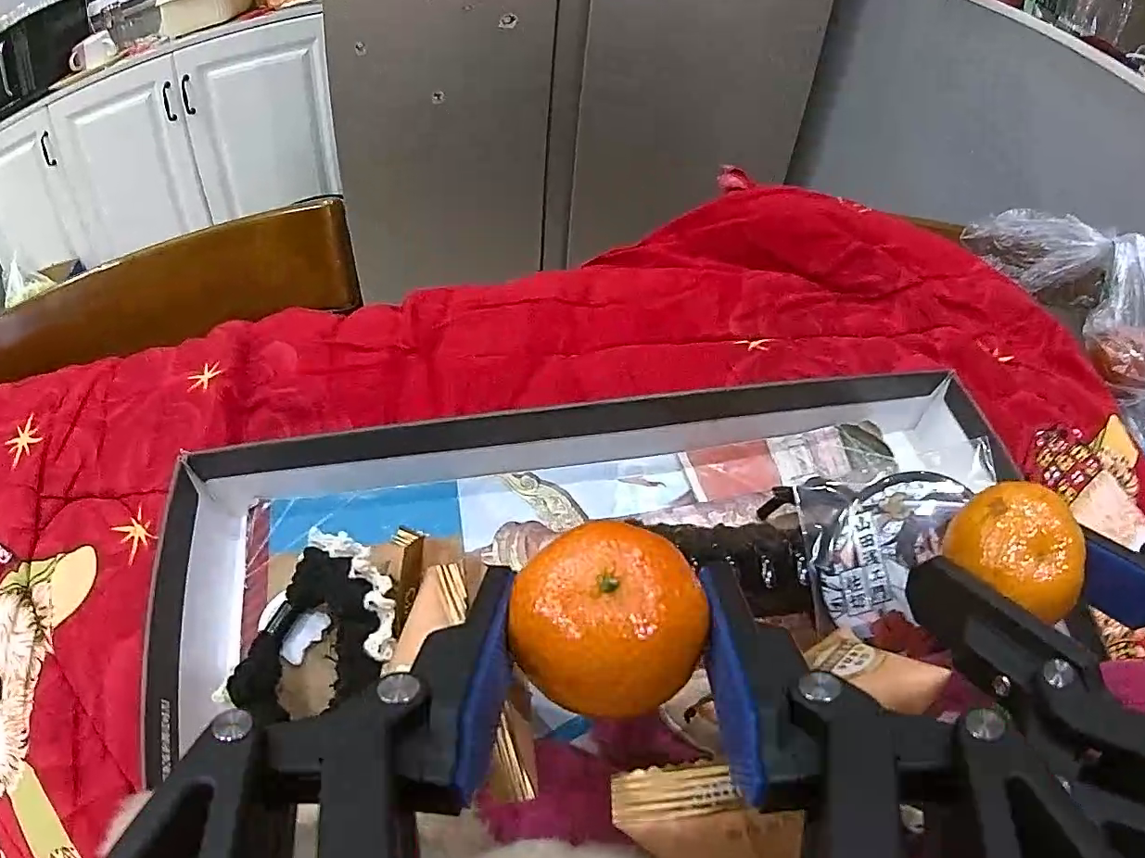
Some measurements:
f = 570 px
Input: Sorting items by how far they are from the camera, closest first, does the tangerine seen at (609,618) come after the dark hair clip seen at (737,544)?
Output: no
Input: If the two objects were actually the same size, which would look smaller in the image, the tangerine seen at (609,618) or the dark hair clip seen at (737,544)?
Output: the dark hair clip
